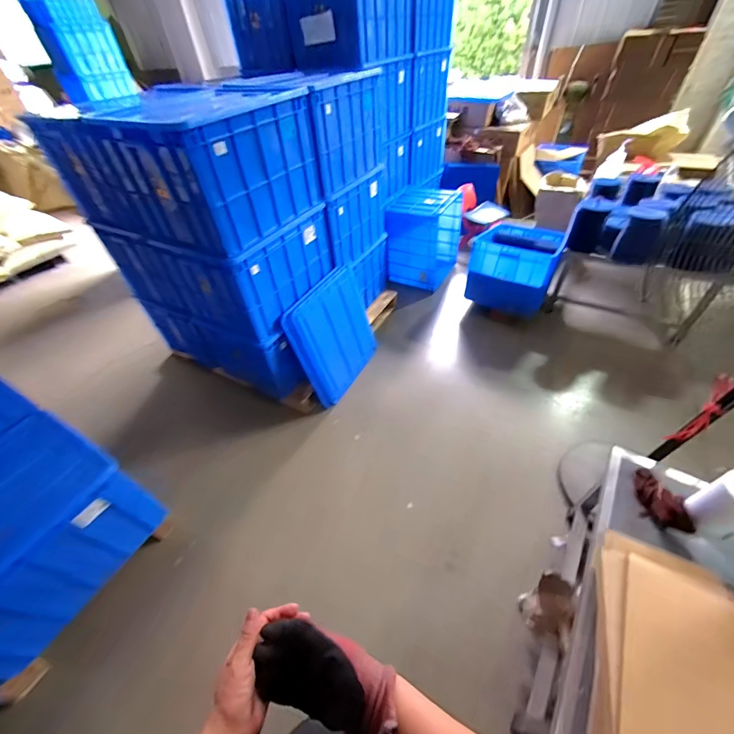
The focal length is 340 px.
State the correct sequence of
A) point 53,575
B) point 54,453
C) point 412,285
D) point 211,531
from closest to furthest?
point 53,575 < point 54,453 < point 211,531 < point 412,285

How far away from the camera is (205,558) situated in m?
1.496

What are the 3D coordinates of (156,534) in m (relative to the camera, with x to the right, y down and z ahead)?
(-0.880, 0.701, 1.407)

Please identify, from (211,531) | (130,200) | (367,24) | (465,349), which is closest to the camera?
(130,200)

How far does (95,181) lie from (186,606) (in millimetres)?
1746

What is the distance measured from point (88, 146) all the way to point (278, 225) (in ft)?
2.173

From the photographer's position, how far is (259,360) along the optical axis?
162.1cm

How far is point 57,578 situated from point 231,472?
68.0 cm

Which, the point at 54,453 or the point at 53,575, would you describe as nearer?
the point at 53,575

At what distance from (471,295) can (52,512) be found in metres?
2.306

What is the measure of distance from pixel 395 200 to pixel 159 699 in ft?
9.365

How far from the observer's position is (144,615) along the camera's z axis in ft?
4.377

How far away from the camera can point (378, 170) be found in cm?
185.1

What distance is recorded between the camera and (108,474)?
106.8cm

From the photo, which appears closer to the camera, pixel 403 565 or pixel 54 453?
pixel 54 453

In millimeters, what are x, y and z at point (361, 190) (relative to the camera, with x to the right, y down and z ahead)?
(-29, -921, 1759)

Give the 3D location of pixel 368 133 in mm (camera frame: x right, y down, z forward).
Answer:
(6, -1171, 1682)

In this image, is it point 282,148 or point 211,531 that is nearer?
point 282,148

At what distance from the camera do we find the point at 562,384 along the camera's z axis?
6.509 feet

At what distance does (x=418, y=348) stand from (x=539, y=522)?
1126mm

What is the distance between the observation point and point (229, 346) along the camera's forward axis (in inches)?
66.66

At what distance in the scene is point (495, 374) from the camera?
211.7 centimetres

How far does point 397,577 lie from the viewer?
1825 mm
